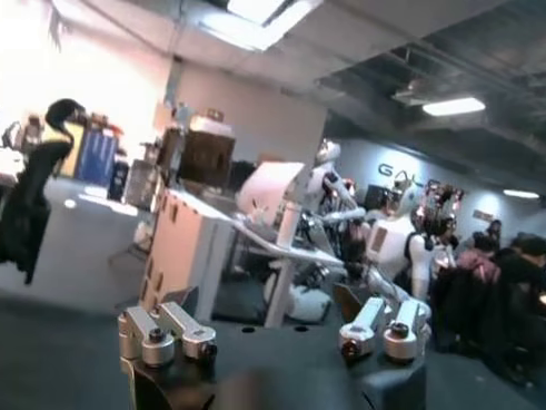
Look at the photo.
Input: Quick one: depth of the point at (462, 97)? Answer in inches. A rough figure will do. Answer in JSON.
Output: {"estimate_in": 239}
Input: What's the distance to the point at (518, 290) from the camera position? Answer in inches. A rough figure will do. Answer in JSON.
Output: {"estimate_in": 113}
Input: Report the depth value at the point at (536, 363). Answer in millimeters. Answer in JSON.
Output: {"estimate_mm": 2968}
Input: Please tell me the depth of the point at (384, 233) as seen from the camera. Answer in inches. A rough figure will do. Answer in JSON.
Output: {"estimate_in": 86}
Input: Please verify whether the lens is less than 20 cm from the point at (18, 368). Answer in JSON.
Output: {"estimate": false}
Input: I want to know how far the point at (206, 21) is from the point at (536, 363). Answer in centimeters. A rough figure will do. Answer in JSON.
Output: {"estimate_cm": 621}
